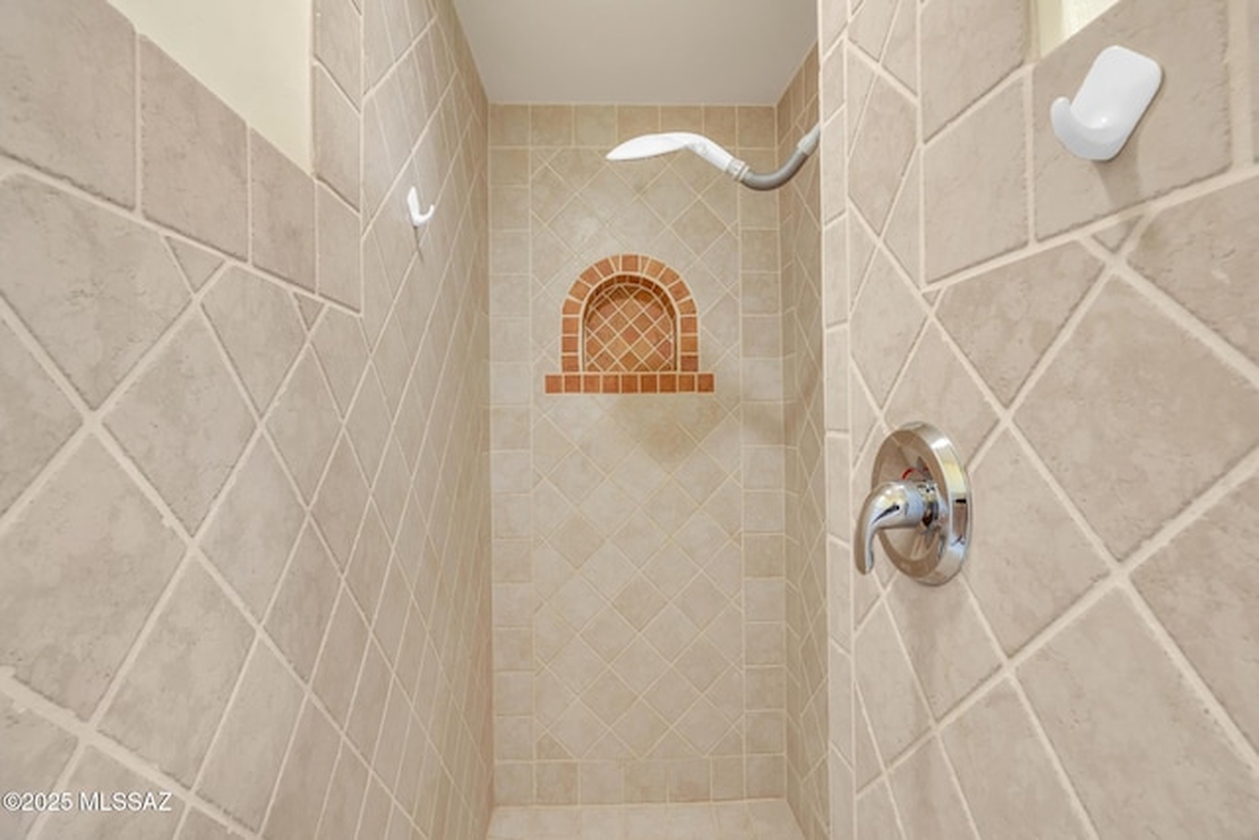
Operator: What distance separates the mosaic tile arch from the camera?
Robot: Approx. 244 centimetres.
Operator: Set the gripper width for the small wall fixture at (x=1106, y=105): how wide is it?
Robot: Approx. 5 centimetres.
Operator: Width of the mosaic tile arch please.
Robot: Approx. 46 centimetres.
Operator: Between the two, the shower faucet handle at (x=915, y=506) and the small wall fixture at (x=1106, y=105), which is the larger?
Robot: The shower faucet handle.
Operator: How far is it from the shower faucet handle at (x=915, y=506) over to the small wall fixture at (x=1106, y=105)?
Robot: Approx. 39 centimetres.
